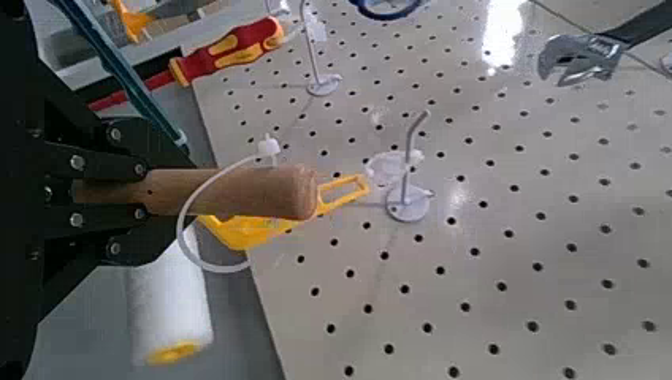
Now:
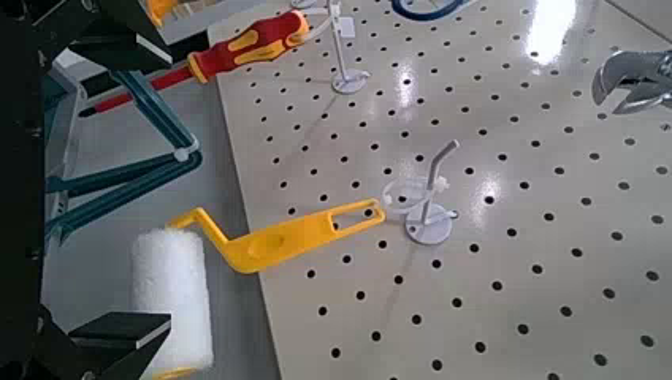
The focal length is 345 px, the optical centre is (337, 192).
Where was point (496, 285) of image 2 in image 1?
[474, 251]
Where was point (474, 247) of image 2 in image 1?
[451, 220]
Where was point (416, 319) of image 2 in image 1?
[404, 289]
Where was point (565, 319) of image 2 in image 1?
[537, 274]
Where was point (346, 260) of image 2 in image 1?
[333, 243]
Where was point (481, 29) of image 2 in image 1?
[439, 34]
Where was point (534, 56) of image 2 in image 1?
[487, 54]
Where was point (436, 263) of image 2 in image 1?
[418, 237]
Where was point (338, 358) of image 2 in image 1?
[333, 333]
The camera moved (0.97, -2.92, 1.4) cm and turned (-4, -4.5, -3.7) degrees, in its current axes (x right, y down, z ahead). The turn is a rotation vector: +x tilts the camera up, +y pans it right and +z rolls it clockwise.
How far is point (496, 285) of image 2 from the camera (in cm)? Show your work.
Same point in image 1: (474, 251)
Lens distortion: small
Corrected for the turn = (474, 251) rotated by (4, 4.5, 3.7) degrees = (501, 238)
Disparity in y = 238 − 285 = -47 px
Pixels from centre = 238 − 192 = 46 px
Depth = (focal length × move down − pixels from centre × move ahead) / disparity = (345 × (-2.92) − 46 × 1.4) / (-47) = (-1007.4 − 64.4) / (-47) = -1071.8 / (-47) = 22.8 cm
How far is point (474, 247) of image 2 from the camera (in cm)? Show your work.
Same point in image 1: (451, 220)
Lens distortion: small
Corrected for the turn = (451, 220) rotated by (4, 4.5, 3.7) degrees = (480, 205)
Disparity in y = 205 − 247 = -42 px
Pixels from centre = 205 − 192 = 13 px
Depth = (focal length × move down − pixels from centre × move ahead) / disparity = (345 × (-2.92) − 13 × 1.4) / (-42) = (-1007.4 − 18.2) / (-42) = -1025.6 / (-42) = 24.4 cm
